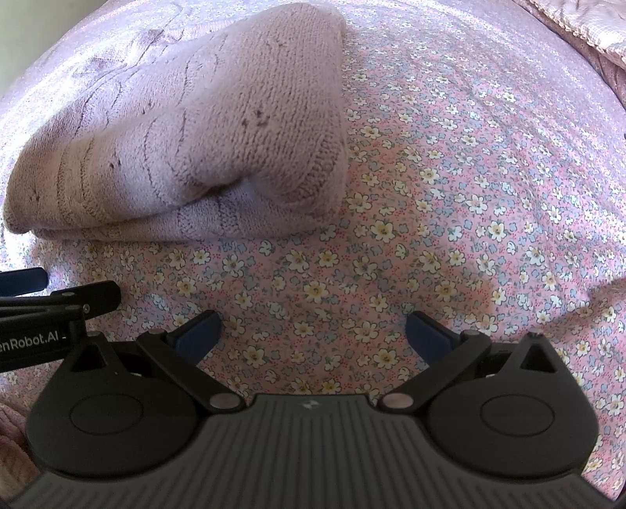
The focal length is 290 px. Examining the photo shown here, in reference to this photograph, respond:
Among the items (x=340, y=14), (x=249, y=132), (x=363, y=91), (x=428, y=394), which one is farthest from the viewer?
(x=340, y=14)

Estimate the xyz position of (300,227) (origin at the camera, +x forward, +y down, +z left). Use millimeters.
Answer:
(144, -10, 7)

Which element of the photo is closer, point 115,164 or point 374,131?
point 115,164

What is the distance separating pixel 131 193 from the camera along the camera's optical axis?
0.388ft

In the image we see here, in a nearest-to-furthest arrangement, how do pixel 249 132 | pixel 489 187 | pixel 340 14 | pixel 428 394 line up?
pixel 428 394 → pixel 249 132 → pixel 489 187 → pixel 340 14

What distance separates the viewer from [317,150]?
10.9 cm

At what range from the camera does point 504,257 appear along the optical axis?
0.471 feet

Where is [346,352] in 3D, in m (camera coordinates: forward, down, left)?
(0.133, 0.049, -0.015)

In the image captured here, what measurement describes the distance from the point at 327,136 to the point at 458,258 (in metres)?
0.094

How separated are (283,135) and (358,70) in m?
0.159

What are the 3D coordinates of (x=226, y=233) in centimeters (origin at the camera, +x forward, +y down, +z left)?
(14.6, -0.7, 4.5)

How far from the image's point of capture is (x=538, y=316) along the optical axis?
130mm

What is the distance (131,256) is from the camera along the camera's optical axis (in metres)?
0.155

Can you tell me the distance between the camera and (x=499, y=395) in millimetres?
51

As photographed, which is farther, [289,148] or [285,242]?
[285,242]

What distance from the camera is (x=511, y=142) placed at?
17.5cm

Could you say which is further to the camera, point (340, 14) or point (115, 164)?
point (340, 14)

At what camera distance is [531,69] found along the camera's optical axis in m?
0.236

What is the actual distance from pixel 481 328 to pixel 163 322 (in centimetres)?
16.9

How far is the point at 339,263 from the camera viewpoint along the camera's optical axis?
14.8 centimetres

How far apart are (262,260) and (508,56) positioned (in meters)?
0.368

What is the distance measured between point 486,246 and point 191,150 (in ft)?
0.506

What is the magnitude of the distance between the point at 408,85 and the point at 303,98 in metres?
0.145
